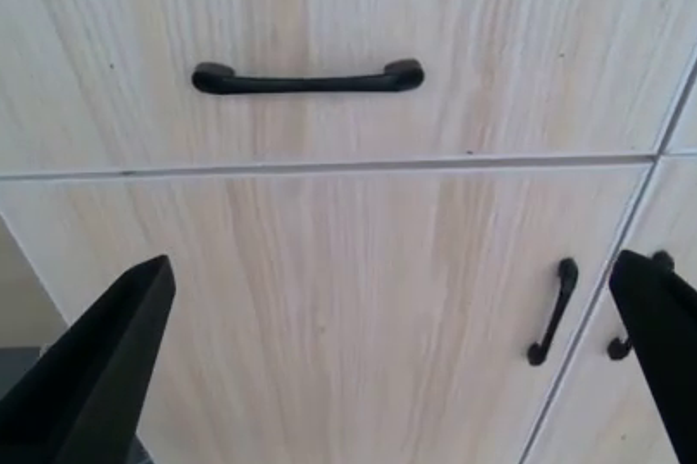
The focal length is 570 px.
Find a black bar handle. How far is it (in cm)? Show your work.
Pixel: (216, 80)
Endpoints: (192, 79), (423, 75)
Size in the image = sqrt((423 - 192)^2 + (79 - 75)^2) = 231 px
Physical size ≈ 13.7 cm
Depth = focal length * physical size / size in the image = 570 * 13.7 / 231 = 33.8 cm
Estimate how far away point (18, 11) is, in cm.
29.8
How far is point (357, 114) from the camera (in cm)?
36.7
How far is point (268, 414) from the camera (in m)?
0.632
